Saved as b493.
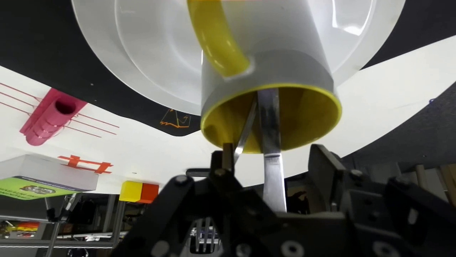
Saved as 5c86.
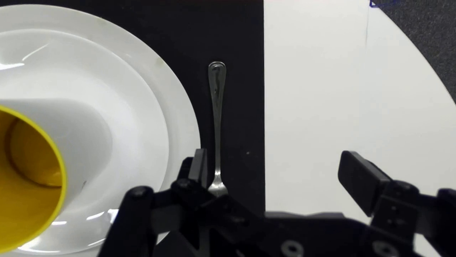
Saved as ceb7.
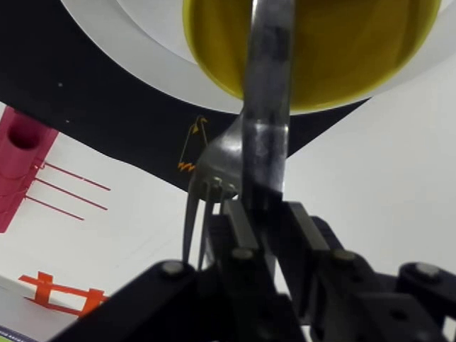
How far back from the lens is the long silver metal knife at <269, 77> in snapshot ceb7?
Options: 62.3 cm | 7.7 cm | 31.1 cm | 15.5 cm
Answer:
15.5 cm
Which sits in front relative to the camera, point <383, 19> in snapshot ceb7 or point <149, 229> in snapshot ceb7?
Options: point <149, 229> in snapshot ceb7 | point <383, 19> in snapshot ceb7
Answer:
point <383, 19> in snapshot ceb7
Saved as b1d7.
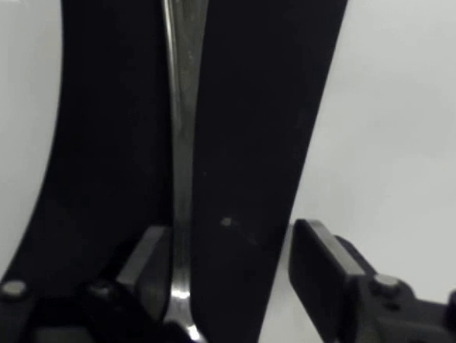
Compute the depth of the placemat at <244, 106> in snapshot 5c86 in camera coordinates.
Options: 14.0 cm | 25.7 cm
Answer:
25.7 cm
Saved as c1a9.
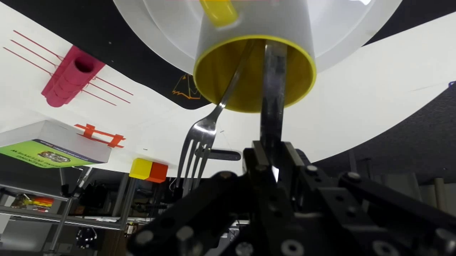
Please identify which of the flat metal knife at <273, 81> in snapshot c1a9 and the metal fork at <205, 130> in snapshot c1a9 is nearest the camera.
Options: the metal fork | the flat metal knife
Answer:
the flat metal knife
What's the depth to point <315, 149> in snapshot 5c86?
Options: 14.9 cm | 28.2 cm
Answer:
28.2 cm
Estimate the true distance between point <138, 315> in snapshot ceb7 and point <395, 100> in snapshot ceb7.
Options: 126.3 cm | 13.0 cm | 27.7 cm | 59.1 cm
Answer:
27.7 cm
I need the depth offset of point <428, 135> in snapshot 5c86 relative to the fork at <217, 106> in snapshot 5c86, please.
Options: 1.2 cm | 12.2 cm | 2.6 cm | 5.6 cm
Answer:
5.6 cm
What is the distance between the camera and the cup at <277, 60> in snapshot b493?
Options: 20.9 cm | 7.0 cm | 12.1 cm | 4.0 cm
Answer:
12.1 cm
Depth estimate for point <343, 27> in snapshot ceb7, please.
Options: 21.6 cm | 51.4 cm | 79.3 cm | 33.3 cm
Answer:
21.6 cm
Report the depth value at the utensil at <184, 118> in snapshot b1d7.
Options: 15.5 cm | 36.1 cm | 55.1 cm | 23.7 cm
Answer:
15.5 cm
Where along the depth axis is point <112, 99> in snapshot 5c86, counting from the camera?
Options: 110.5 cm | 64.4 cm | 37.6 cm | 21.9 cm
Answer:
21.9 cm
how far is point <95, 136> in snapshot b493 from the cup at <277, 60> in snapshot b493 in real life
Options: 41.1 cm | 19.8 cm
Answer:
41.1 cm
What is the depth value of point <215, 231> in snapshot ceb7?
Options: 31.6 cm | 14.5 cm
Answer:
14.5 cm
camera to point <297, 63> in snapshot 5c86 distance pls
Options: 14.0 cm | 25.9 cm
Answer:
25.9 cm
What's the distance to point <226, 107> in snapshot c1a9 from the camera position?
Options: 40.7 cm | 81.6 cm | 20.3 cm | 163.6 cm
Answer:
20.3 cm
